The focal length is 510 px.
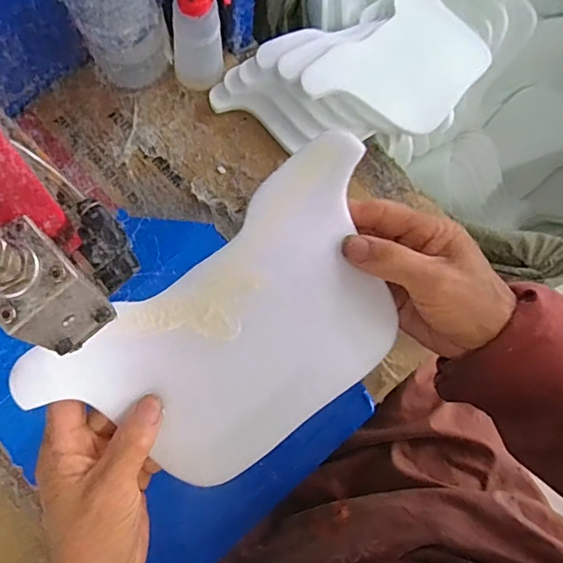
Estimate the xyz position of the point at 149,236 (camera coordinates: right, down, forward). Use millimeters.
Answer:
(-138, -44, 512)

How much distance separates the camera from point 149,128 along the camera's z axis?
0.554m

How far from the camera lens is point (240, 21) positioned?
22.04 inches

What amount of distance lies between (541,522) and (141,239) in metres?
0.470

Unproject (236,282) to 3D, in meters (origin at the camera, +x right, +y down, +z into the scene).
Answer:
(-0.030, 0.002, 0.320)

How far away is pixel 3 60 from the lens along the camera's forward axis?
488mm

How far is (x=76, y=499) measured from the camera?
0.856 feet

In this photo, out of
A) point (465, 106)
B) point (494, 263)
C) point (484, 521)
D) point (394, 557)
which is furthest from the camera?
point (465, 106)

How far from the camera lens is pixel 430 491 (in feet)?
1.650

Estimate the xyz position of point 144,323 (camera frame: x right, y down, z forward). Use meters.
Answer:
(-0.087, 0.027, 0.309)

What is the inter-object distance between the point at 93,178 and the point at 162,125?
0.094 m

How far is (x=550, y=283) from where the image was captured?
2.010 feet

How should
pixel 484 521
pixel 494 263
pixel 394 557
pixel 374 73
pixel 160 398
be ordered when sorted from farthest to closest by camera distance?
1. pixel 494 263
2. pixel 374 73
3. pixel 484 521
4. pixel 394 557
5. pixel 160 398

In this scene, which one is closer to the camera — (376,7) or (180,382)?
(180,382)

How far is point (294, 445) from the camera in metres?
0.483

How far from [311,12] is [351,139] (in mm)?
403

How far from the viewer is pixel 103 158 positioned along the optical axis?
54.1cm

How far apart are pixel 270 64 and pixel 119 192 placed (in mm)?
207

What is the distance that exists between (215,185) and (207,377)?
11.10 inches

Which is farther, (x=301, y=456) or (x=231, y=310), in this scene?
(x=301, y=456)

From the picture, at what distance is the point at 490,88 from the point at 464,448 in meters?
0.468

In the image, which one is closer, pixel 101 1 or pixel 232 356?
pixel 232 356

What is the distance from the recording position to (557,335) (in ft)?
1.055
